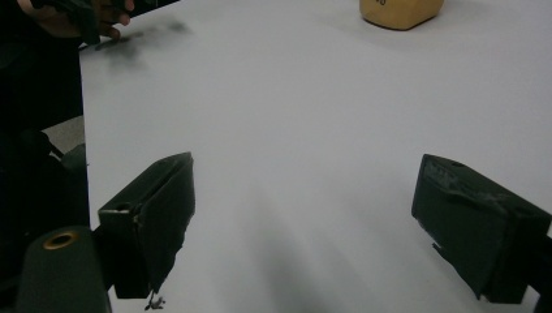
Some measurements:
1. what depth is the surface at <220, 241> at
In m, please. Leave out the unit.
0.16
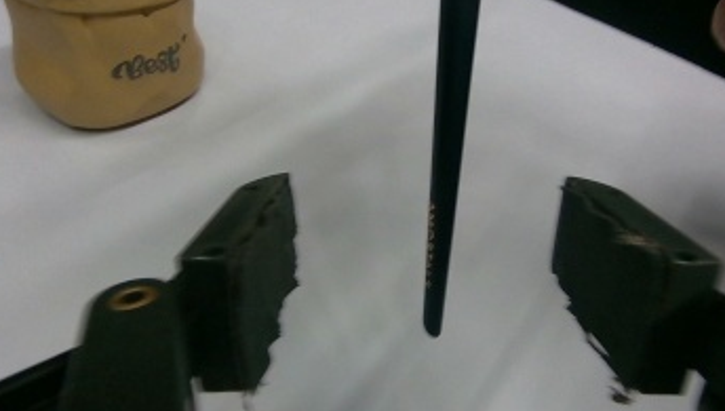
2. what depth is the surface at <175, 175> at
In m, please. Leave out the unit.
0.22
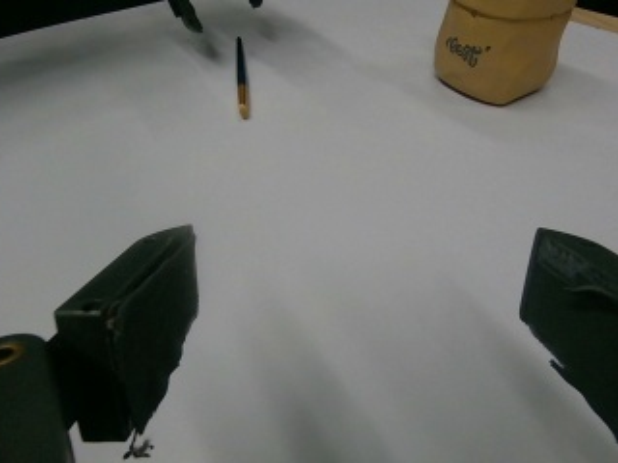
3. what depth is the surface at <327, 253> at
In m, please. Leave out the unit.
0.21
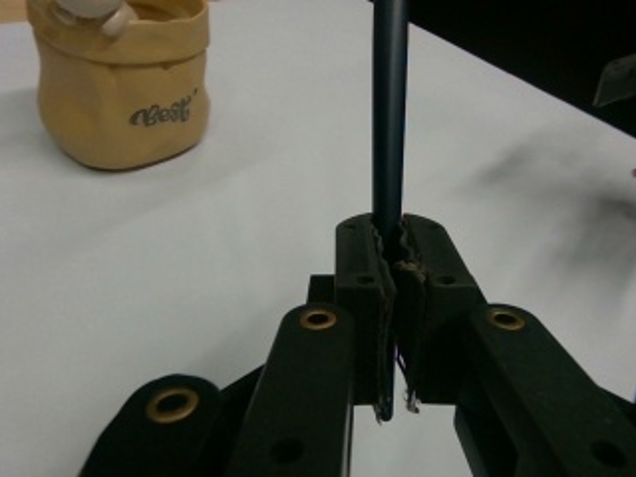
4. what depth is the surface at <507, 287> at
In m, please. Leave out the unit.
0.24
